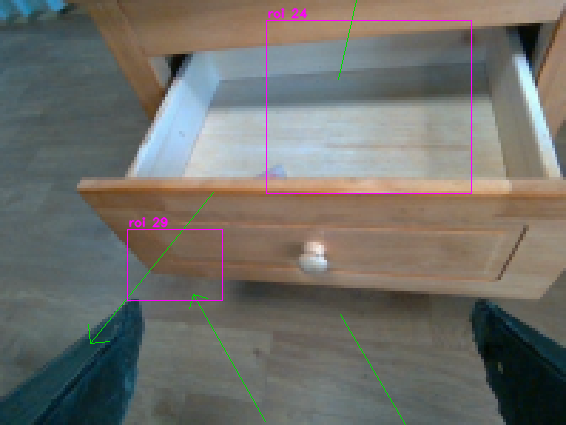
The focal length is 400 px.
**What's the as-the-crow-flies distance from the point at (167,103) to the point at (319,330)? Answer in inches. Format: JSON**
{"answer_in": 16.0}

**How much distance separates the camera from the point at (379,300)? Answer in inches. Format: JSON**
{"answer_in": 25.3}

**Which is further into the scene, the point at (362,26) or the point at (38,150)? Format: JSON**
{"answer": "point at (38,150)"}

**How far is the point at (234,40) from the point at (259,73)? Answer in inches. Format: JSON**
{"answer_in": 6.3}

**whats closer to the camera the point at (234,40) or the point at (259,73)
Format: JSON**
{"answer": "point at (234,40)"}

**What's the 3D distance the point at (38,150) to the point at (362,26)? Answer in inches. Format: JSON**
{"answer_in": 39.9}

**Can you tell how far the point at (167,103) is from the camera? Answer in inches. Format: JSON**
{"answer_in": 16.8}

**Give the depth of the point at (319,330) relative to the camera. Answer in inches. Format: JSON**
{"answer_in": 24.9}

